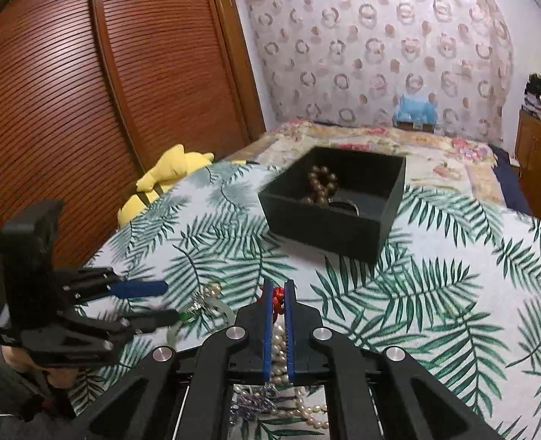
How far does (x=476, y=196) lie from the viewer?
612 millimetres

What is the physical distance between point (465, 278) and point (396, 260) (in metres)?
0.075

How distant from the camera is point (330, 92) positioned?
185.0 cm

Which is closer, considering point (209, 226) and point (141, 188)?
point (209, 226)

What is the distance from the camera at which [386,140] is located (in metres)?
1.105

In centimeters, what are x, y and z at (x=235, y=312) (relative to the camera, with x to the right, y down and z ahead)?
(-3.3, 8.4, 20.1)

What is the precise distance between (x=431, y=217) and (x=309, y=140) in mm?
1147

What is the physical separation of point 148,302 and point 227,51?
1.414 meters

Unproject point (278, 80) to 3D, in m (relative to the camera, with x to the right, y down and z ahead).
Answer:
(0.066, -1.372, 2.020)

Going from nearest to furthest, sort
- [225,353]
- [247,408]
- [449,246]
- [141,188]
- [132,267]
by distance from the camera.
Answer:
[225,353], [247,408], [449,246], [132,267], [141,188]

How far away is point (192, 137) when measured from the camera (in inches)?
43.40

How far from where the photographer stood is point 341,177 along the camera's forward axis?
11.98 inches

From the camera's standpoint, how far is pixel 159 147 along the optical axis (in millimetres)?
954

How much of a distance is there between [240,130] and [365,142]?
74.6 cm

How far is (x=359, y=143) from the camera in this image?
1.136m

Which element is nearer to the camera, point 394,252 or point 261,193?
point 394,252

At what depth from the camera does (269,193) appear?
254 millimetres

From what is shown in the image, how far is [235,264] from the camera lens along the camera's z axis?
24.9 centimetres

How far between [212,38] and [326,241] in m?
1.367

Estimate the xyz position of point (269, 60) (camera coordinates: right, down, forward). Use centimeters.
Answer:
(-2.7, -156.1, 191.2)

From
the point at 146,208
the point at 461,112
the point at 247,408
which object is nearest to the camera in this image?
the point at 247,408

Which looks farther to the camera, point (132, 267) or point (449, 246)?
point (132, 267)

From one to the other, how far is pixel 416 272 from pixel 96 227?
3.450 ft
